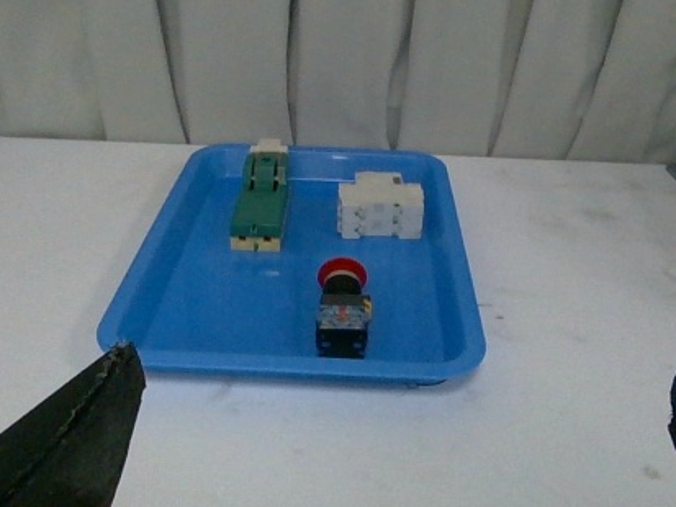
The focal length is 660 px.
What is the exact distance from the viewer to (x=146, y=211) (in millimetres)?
638

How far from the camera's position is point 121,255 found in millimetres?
577

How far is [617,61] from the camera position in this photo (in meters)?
0.655

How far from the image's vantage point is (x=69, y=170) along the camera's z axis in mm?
701

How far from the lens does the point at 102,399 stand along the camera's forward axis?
8.7 centimetres

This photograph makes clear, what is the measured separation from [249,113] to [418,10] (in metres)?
0.216

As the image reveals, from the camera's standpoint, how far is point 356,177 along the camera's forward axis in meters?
0.621

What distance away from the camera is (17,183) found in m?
0.675

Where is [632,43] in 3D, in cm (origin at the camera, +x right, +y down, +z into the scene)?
(29.6, -21.1, 64.3)

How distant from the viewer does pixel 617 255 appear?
0.598 meters

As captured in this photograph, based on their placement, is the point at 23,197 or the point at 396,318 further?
the point at 23,197

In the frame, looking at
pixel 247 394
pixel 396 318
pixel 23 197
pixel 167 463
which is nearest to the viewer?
pixel 167 463

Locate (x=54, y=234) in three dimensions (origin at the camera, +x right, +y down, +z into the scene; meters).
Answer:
(-0.261, -0.017, 0.599)

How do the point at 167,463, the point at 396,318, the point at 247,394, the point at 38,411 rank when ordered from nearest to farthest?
the point at 38,411 < the point at 167,463 < the point at 247,394 < the point at 396,318

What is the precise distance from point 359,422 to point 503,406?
99 millimetres

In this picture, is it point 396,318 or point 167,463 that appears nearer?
point 167,463

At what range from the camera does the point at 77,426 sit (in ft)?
0.266

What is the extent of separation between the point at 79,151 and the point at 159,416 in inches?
16.64

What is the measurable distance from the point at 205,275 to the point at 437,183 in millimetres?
235

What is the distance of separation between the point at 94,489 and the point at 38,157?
720 mm

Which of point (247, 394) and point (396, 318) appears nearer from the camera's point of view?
point (247, 394)

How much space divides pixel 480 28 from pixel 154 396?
1.515 feet

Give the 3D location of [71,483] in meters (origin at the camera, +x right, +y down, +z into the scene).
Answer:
(-0.033, 0.028, 0.081)
